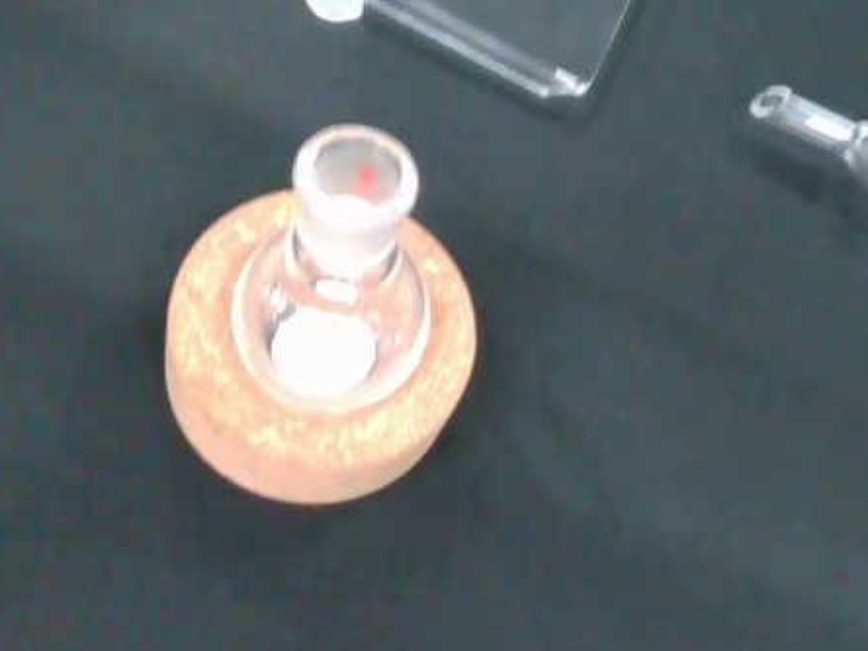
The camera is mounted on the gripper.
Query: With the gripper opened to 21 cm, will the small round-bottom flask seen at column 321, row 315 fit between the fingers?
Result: Yes.
